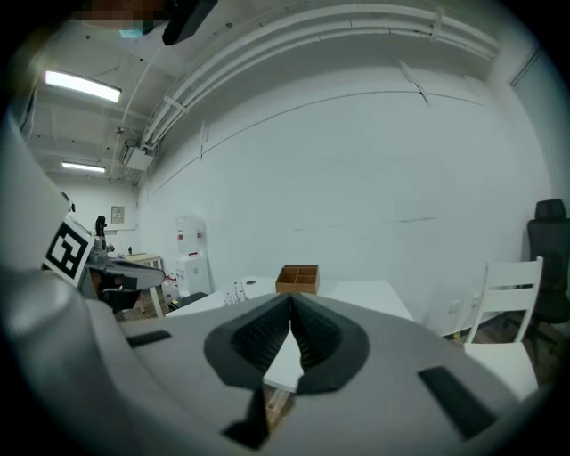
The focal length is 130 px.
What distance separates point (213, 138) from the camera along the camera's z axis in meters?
1.378

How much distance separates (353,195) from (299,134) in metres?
0.649

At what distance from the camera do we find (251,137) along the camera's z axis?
44.86 inches

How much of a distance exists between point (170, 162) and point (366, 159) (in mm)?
3008

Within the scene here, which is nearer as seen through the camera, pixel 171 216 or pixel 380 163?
pixel 380 163

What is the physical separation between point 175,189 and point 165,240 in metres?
0.974

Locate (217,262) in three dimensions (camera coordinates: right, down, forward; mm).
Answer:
(-755, 381, 1340)

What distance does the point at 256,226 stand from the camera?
112.5cm

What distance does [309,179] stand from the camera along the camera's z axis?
3.091 feet

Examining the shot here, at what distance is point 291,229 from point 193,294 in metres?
1.225

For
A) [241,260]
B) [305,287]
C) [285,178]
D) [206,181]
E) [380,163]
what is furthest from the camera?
[206,181]

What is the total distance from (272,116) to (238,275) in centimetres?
156.4

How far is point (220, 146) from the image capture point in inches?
51.72

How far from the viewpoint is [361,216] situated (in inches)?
32.10

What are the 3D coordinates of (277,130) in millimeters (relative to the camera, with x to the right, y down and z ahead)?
(-89, -850, 1033)

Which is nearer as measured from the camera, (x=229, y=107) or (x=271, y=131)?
(x=271, y=131)

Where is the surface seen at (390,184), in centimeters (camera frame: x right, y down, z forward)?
(67.1, -27.6, 73.2)

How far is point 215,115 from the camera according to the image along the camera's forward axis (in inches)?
54.57

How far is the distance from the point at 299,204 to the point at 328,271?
52.3cm

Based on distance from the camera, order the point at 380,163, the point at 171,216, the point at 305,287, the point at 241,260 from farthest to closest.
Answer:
1. the point at 171,216
2. the point at 241,260
3. the point at 380,163
4. the point at 305,287

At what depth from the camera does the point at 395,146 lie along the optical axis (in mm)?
695

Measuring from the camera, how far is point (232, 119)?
4.119ft
